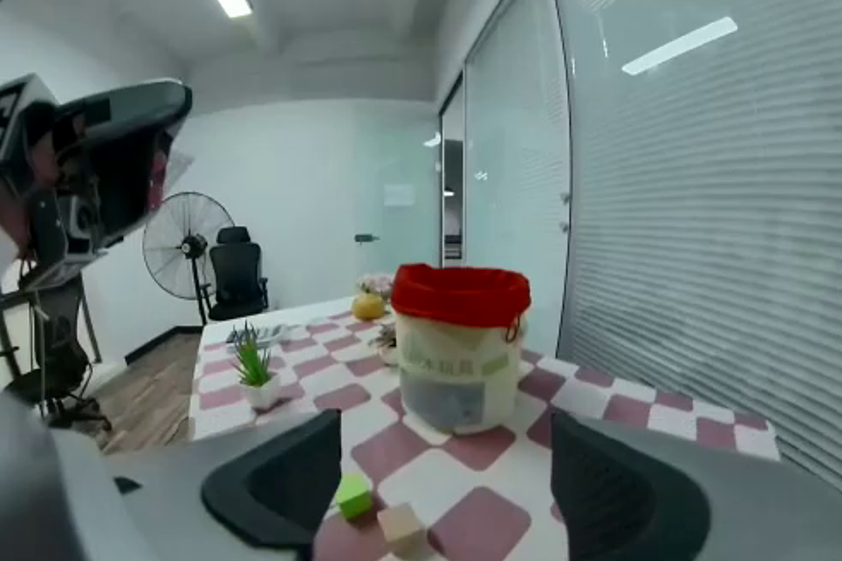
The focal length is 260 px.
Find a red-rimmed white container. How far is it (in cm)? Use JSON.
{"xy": [448, 357], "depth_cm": 27.4}
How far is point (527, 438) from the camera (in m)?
0.287
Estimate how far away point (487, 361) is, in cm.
27.9
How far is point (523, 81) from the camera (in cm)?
93.3
